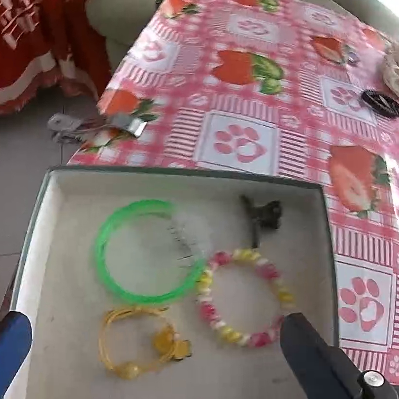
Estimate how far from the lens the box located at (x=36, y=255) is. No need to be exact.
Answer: 19 cm
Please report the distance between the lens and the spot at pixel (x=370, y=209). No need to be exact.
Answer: 25 cm
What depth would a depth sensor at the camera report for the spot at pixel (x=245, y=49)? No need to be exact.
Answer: 36 cm
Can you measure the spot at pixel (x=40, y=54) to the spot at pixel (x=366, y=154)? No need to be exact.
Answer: 87 cm
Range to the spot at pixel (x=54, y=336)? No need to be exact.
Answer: 17 cm
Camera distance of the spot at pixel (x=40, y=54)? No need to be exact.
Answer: 73 cm
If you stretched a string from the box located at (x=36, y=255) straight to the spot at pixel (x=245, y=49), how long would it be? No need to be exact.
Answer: 34 cm
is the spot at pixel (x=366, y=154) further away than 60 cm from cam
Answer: No
